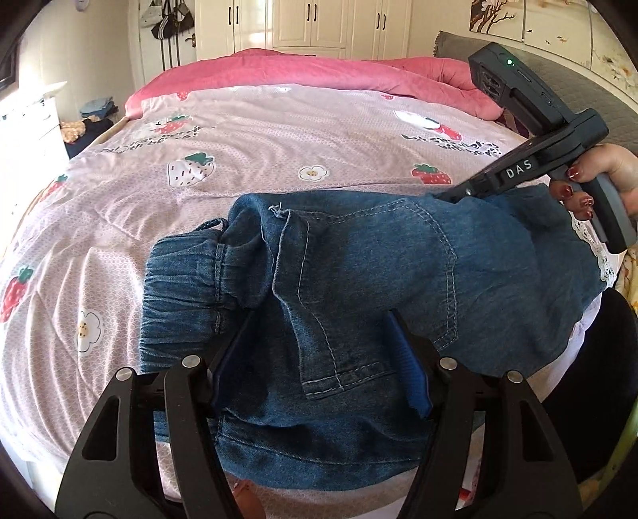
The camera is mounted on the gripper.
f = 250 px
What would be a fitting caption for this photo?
A hand-held gripper reaches for folded denim on a strawberry-print bed.
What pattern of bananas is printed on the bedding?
They're strawberries, not bananas
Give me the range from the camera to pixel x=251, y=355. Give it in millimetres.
95 mm
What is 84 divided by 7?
84 divided by 7 is 12.
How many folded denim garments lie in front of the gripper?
Just one
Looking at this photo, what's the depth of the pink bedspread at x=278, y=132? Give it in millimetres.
334 mm
